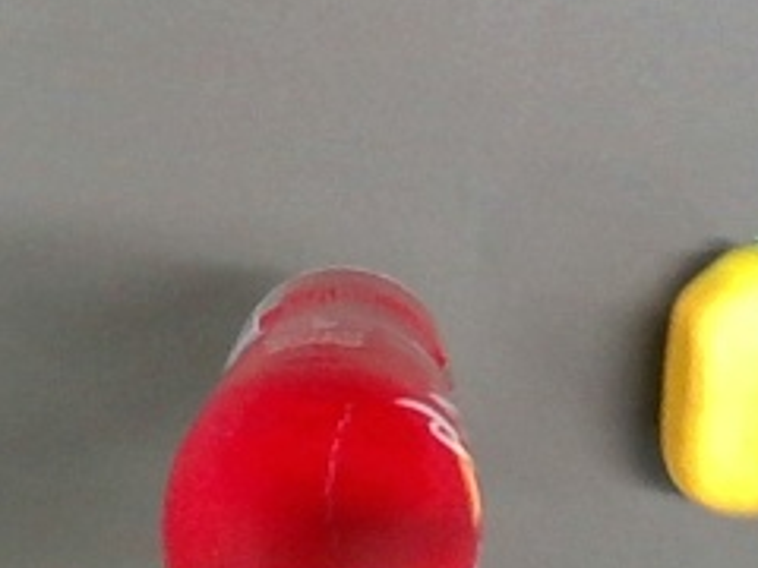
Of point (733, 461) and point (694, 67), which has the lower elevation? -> Point (694, 67)
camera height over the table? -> 16.1 in
